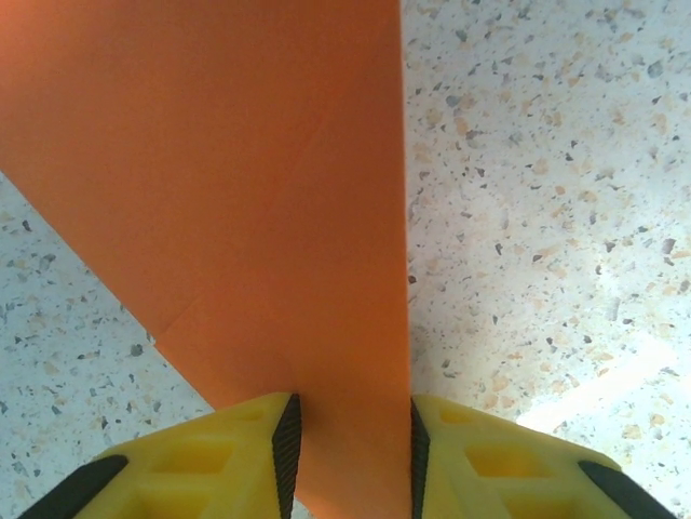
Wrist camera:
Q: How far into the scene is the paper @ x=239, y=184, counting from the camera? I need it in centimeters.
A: Roughly 10.2cm
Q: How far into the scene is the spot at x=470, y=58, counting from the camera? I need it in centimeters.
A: Roughly 10.1cm
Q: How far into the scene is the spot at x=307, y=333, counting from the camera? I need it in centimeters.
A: Roughly 10.0cm
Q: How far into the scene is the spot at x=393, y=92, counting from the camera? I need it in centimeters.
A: Roughly 9.9cm
